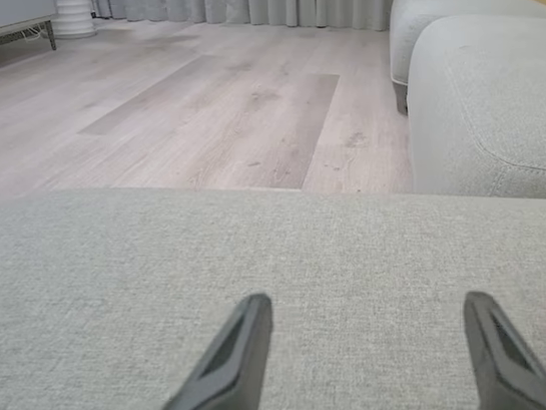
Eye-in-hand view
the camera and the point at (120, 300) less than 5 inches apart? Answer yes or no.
No.
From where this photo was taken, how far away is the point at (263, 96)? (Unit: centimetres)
It's about 194.1 centimetres away.
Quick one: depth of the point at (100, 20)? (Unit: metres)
The camera is 3.705 metres from the point at (100, 20).
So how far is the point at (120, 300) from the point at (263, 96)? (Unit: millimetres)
It comes to 1759 millimetres.
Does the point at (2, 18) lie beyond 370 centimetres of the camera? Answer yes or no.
No.
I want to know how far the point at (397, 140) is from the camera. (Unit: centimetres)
149.5 centimetres or so.
